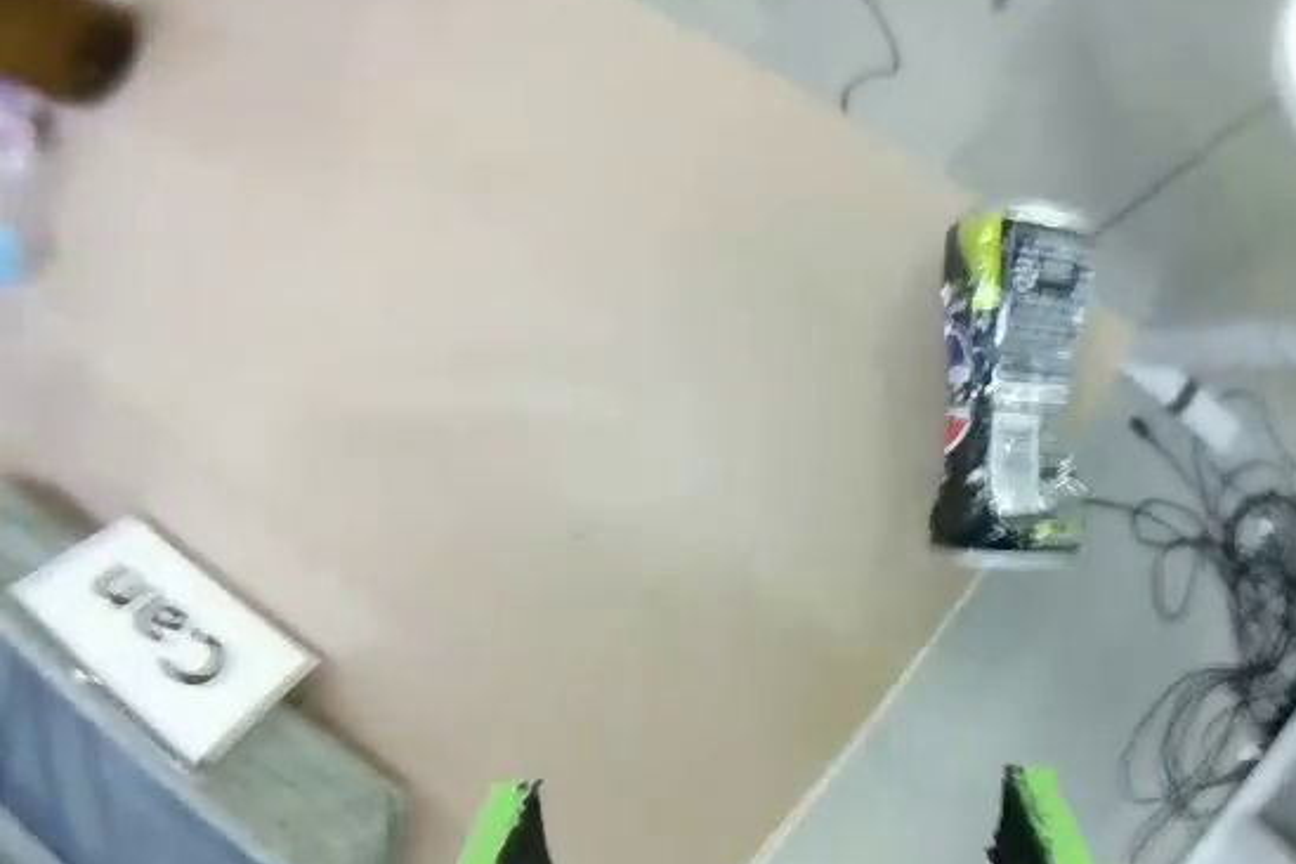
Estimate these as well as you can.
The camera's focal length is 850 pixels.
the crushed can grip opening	3.9 centimetres
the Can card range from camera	26.6 centimetres
